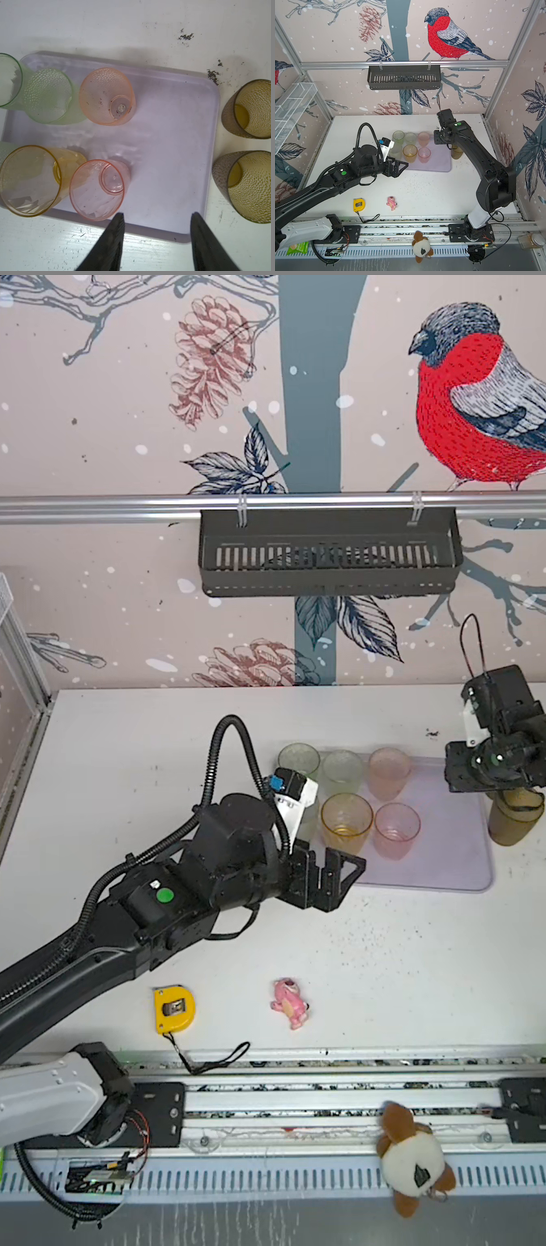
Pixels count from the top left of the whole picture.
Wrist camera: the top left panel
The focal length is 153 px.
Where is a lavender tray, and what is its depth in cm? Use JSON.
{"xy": [164, 140], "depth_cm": 27.5}
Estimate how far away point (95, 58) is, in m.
0.29
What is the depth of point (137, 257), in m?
0.27
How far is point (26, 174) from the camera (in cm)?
22.6
